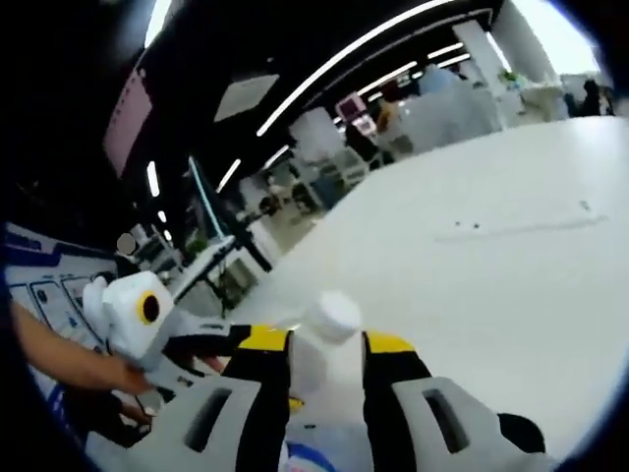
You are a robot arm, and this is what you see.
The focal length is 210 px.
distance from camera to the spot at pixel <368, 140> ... 101.9in.
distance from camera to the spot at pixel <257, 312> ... 16.4in.
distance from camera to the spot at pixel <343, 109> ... 117.6in.
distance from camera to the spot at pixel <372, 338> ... 3.7in.
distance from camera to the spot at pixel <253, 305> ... 18.0in.
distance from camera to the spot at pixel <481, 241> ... 8.6in.
